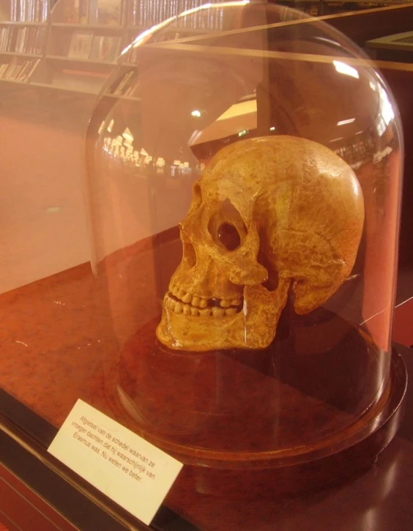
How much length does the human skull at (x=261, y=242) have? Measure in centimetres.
20.9 centimetres
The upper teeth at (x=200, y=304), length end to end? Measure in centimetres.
6.5 centimetres
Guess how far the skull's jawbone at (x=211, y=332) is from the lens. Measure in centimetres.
80.4 centimetres
